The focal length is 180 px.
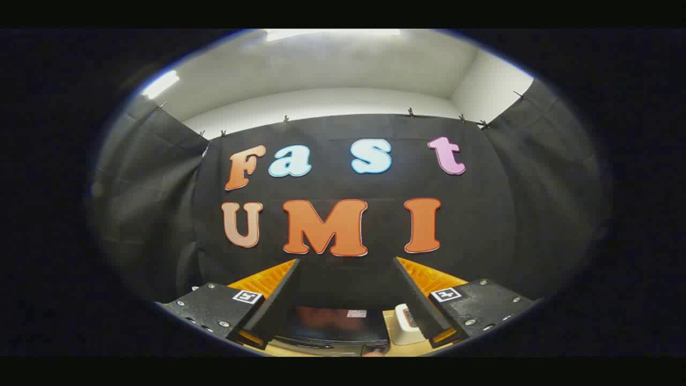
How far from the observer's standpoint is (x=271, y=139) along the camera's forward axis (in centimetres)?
95.8

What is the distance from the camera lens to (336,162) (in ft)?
2.873

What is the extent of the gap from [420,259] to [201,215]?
1.334m

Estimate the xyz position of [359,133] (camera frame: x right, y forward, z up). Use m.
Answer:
(0.063, 0.921, 0.431)

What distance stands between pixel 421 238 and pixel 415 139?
24.42 inches

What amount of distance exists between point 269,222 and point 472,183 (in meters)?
1.119

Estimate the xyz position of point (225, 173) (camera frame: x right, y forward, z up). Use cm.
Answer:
(-79.7, 92.9, 19.9)

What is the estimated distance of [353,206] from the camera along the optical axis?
80.2 cm

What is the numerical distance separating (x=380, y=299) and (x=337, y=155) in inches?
33.32

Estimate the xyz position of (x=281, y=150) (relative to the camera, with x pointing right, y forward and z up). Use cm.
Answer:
(-39.0, 92.6, 32.5)

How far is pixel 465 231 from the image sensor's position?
73.3 cm

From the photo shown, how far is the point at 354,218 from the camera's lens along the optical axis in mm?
788

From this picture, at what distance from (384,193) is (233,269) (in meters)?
0.967

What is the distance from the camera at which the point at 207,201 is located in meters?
0.889

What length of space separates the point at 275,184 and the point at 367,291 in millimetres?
763

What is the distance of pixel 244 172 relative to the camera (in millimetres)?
916

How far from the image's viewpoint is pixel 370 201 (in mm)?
806

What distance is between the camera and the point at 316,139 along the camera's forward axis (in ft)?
3.047
